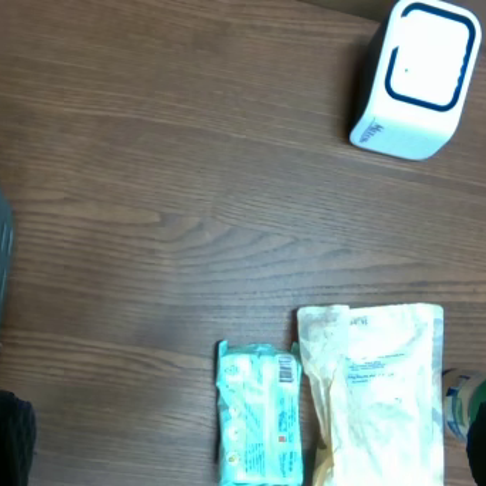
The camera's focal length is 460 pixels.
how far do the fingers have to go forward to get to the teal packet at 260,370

24.7 cm forward.

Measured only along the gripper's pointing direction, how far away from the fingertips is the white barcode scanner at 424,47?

Approximately 38.4 cm.

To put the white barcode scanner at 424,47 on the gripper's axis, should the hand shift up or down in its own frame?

The gripper should go up.

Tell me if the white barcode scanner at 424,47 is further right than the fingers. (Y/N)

Y

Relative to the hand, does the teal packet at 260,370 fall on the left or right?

I'm going with right.

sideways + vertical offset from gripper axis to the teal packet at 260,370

Move the gripper 1.1 cm right and 19.4 cm down.

